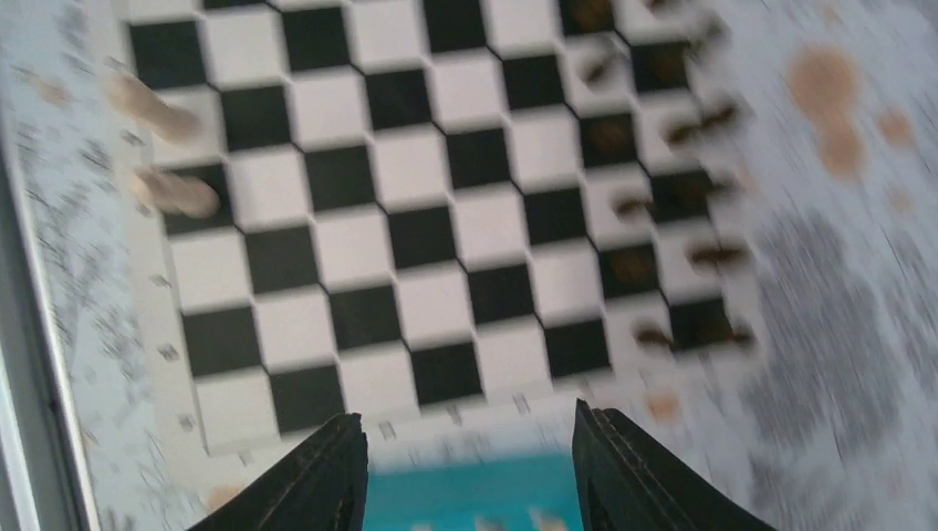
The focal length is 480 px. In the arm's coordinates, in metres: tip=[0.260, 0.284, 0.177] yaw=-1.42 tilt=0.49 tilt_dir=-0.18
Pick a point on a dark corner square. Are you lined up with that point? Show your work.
Dark corner square: pixel (167, 50)
Spot straight below the gripper: (434, 339)
Error right in the picture ≈ -0.134 m
Error up in the picture ≈ 0.151 m
Picture right, in the arm's axes = (cos(yaw), sin(yaw)) = (cos(-1.42), sin(-1.42)) = (0.150, -0.989)
Picture up, in the arm's axes = (-sin(yaw), cos(yaw)) = (0.989, 0.150)
Move = error right × picture right + error up × picture up = -0.134 × (0.150, -0.989) + 0.151 × (0.989, 0.150) = (0.129, 0.155) m
New position = tip + move = (0.260, 0.284) + (0.129, 0.155) = (0.389, 0.439) m
Length of the move = √(0.129² + 0.155²) = 0.202 m
Lined up (within 0.02 m)? 0.202 ≥ 0.02, so no
